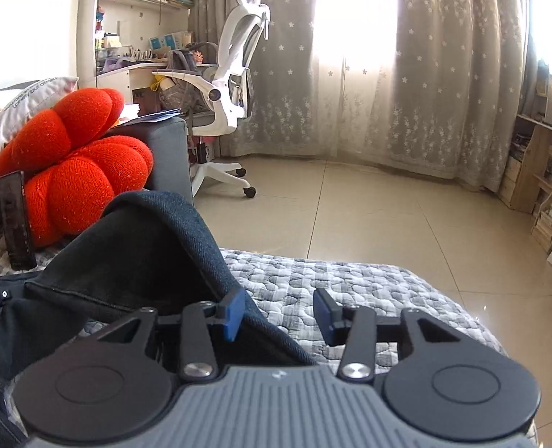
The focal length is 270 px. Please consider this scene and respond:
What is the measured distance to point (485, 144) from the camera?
1.43 metres

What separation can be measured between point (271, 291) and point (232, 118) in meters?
1.01

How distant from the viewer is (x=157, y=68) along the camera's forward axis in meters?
1.04

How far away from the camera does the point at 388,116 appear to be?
1.60 m

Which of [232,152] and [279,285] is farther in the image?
[232,152]

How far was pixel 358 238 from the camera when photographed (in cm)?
109.9

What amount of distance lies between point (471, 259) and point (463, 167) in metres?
1.01

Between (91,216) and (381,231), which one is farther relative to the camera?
(381,231)

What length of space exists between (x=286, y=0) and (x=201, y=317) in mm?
1970

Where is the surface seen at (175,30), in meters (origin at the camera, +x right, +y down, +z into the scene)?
(-0.761, -1.462, 1.540)

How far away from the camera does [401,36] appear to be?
50.45 inches

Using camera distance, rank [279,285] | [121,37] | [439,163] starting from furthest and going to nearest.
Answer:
[439,163] > [121,37] > [279,285]

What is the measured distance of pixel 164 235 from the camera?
0.19m

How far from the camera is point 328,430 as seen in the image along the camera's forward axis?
0.04 metres

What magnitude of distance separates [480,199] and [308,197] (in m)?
1.32

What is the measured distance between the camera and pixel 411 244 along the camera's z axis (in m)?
1.06

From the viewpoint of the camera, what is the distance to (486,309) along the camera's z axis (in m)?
0.70

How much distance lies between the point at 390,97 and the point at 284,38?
803mm

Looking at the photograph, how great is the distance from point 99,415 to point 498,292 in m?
1.19

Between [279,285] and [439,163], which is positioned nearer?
[279,285]

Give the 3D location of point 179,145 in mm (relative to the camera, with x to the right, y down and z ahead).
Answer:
(-274, -222, 707)

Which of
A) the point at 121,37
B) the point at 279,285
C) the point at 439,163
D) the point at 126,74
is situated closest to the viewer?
the point at 279,285

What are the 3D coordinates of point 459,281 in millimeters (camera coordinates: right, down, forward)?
(704, 219, 842)
